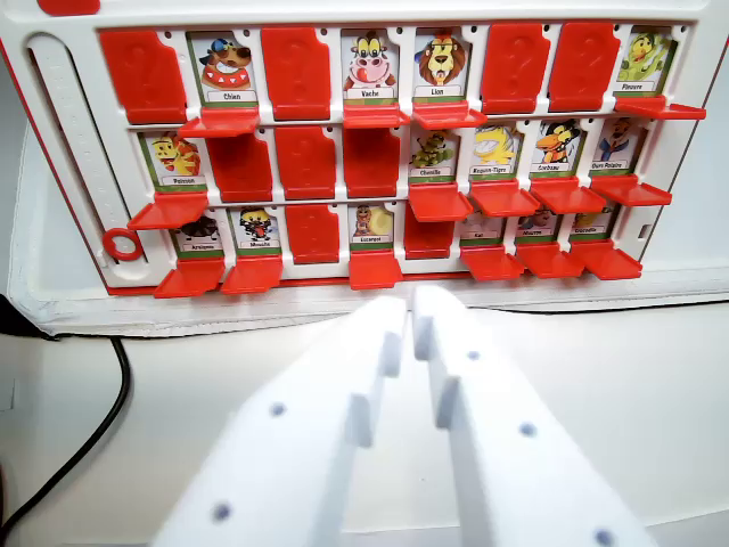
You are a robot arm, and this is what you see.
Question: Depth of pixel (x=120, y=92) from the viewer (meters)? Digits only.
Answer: 0.170

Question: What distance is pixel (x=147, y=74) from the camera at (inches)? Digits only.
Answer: 6.6

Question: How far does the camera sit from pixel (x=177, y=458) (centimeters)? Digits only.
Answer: 22.6

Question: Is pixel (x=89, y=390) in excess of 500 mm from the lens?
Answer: no

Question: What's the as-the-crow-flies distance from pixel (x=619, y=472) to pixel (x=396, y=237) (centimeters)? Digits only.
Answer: 19.3

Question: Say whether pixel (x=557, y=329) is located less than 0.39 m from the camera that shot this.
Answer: yes

